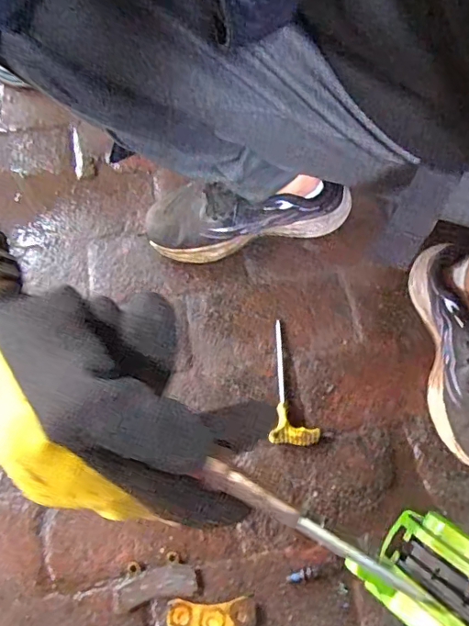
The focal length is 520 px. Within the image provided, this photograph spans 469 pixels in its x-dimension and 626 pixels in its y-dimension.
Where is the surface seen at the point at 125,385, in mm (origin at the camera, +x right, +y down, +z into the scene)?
(-43, 29, 205)

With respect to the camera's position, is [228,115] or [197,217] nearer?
[228,115]

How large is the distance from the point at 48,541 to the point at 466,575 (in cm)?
41.2

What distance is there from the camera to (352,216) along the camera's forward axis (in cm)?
67.9

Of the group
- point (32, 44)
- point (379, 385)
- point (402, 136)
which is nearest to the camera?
point (32, 44)

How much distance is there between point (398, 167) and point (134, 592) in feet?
1.538

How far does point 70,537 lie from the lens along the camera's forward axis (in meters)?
0.534

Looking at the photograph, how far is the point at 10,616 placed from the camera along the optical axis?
507mm

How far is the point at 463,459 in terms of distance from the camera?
537 mm

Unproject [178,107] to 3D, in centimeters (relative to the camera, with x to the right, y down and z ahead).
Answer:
(-4.1, -15.1, 38.2)

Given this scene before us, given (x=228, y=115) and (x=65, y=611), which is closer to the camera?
(x=228, y=115)

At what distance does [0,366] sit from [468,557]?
279 mm

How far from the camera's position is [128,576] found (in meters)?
0.519

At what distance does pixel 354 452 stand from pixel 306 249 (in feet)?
0.857

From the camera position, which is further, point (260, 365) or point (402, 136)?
point (260, 365)

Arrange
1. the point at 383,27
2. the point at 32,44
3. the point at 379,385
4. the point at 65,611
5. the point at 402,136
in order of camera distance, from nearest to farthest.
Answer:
1. the point at 383,27
2. the point at 32,44
3. the point at 402,136
4. the point at 65,611
5. the point at 379,385

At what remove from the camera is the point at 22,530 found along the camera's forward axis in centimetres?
53.4

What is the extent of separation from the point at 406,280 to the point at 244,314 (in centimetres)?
20.4

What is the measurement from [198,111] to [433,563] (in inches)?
13.57

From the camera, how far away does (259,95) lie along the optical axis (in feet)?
1.252

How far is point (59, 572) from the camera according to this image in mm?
521

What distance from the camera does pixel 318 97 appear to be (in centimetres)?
38.1

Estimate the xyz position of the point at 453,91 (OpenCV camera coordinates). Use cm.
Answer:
(12.8, -12.9, 30.2)
